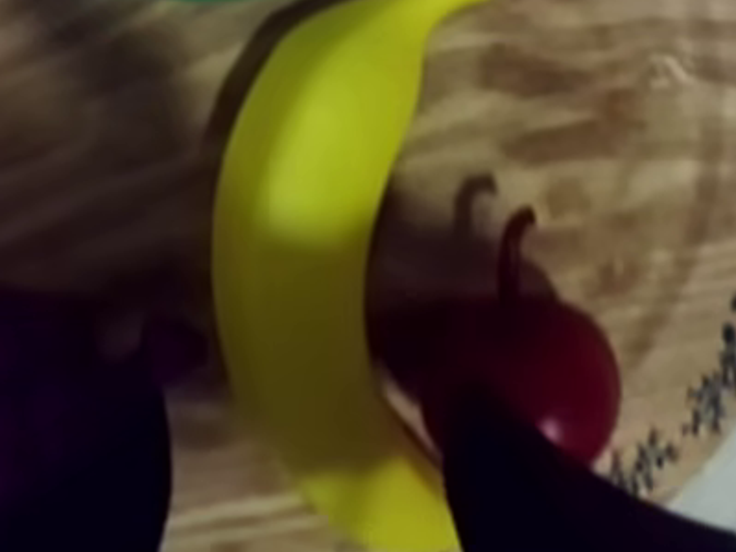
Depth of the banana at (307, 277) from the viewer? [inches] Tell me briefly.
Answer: Close to 5.6 inches.
